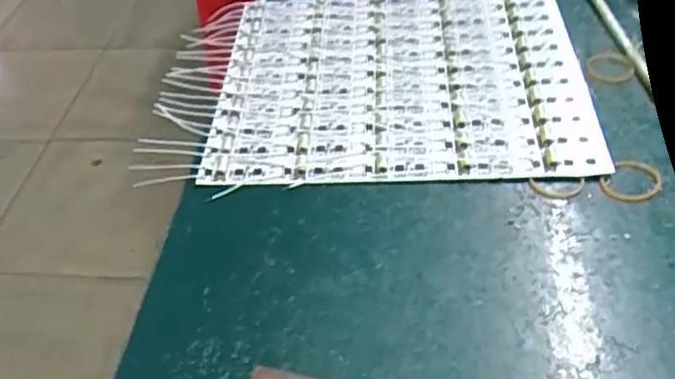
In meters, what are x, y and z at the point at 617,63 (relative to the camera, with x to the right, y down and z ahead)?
(0.175, -0.079, 0.390)

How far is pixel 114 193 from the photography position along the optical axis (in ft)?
4.194

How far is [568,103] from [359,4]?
158 mm

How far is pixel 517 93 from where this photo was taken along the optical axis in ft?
1.212

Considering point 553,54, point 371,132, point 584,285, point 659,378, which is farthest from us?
point 553,54

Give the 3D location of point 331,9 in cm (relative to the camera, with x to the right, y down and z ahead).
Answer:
(-0.4, -12.5, 43.1)

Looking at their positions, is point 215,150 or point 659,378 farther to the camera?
point 215,150

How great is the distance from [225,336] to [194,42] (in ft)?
0.758

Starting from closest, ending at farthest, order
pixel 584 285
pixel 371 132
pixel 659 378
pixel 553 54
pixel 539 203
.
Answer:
pixel 659 378 < pixel 584 285 < pixel 539 203 < pixel 371 132 < pixel 553 54

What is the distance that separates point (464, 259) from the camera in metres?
0.301

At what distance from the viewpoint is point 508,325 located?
0.910ft

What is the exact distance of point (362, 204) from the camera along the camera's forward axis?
0.329m

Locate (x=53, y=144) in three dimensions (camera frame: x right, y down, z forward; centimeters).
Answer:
(-66.9, -10.5, 146.3)

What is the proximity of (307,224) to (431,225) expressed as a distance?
2.52 inches

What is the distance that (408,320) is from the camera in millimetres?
282

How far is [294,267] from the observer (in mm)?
308

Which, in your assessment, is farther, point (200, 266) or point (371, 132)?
point (371, 132)

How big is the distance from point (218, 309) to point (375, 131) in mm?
134

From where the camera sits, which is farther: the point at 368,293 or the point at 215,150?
the point at 215,150

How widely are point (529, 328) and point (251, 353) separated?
0.124m

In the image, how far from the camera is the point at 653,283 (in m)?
0.285

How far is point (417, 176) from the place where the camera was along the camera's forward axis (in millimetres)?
338

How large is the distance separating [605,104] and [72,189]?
1227 mm
